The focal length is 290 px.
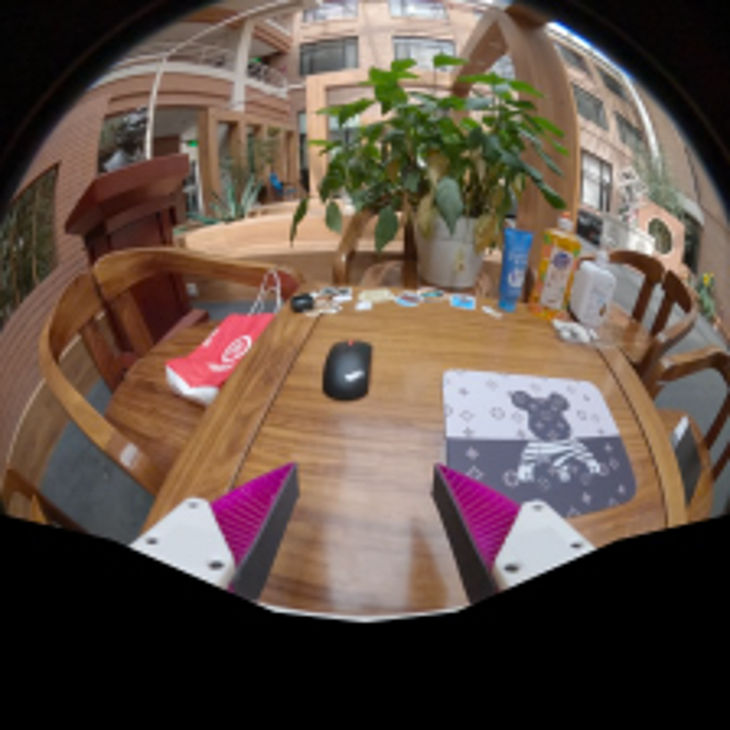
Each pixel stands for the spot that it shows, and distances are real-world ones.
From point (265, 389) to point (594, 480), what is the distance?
40.5 centimetres

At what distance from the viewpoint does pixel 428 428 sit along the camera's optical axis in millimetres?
291

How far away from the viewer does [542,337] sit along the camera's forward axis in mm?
428

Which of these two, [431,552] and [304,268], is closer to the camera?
[431,552]

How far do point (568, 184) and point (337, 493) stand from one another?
177.8 cm

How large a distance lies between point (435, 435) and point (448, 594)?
16.5 centimetres

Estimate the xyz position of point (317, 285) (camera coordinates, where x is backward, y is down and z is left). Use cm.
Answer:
(-58.9, -16.9, 10.2)

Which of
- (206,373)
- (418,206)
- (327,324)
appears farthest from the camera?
(418,206)

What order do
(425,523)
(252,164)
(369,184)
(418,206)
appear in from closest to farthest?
(425,523), (418,206), (369,184), (252,164)

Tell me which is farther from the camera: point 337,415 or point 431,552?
point 337,415

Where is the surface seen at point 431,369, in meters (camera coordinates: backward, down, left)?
(-0.367, 0.007, -0.087)

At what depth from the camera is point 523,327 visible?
45.4cm

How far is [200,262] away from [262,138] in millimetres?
6622

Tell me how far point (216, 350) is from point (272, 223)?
61.81 inches

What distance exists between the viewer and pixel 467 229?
0.782 metres

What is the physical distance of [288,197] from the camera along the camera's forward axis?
18.920 ft

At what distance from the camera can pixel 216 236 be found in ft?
6.483

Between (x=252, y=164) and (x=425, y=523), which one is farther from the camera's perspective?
(x=252, y=164)

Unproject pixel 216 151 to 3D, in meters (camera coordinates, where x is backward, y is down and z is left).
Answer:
(-3.647, -4.047, 2.833)

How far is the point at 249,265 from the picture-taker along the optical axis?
709 millimetres

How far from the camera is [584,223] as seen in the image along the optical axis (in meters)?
4.338

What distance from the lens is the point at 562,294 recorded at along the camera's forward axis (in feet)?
1.443

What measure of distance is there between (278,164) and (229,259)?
6.560 meters
